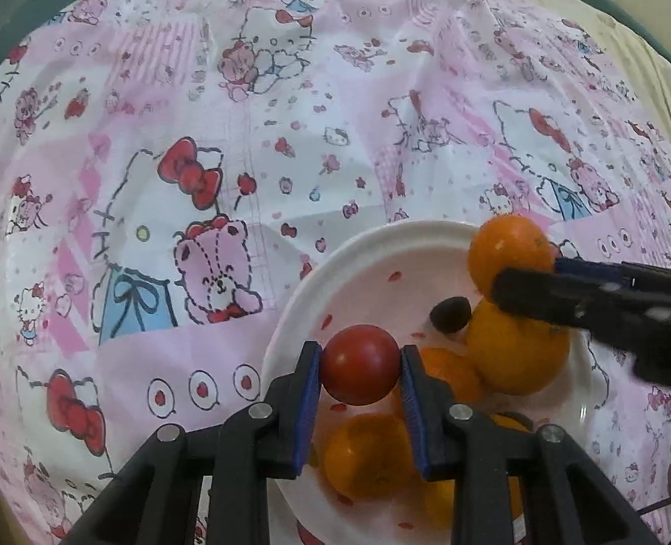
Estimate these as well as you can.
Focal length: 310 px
- How much distance separates the camera from the small dark fruit located at [449, 315]?
- Roughly 159 mm
- camera distance: the white plate located at [300, 313] less than the red tomato located at [360, 363]? Yes or no?
- No
- Please report the distance between the lens and pixel [345, 65].
- Roughly 222 mm
- i need the depth for pixel [283, 333]
- Roughly 137 mm
- How do pixel [590, 147] and pixel [290, 261] compare, which is closer to the camera?
- Pixel [290, 261]
- need distance the white plate located at [300, 313] to the small dark fruit located at [449, 315]
- Roughly 80 mm
